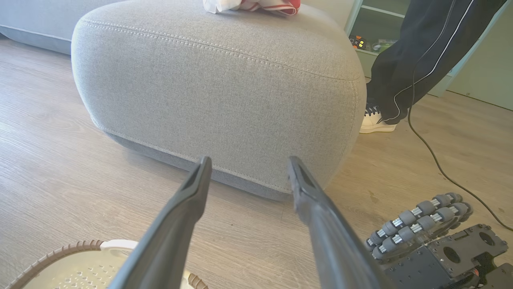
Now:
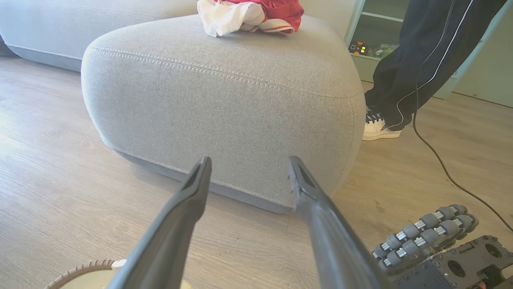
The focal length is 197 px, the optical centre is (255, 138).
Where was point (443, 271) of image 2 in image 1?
[438, 257]
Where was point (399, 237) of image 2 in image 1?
[395, 223]
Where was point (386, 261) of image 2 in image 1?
[381, 247]
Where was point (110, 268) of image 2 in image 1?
[98, 248]
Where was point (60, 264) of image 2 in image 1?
[46, 248]
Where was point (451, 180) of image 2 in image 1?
[444, 174]
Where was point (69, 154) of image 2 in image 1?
[57, 137]
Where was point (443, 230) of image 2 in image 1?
[439, 217]
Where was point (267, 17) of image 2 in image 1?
out of view
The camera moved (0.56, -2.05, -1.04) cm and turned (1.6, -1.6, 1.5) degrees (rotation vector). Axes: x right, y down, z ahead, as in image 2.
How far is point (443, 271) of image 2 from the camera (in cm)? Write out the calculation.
In image 1: (438, 257)
Lens distortion: too large to triangulate
Estimated depth ≈ 26.1 cm
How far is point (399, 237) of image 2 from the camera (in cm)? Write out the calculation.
In image 1: (395, 223)
Lens distortion: small
Corrected for the turn = (395, 223) rotated by (-1.6, 1.6, -1.5) degrees = (408, 228)
Shift in x = 408 − 399 = 9 px, too small to triangulate
Estimated depth ≈ 31.7 cm
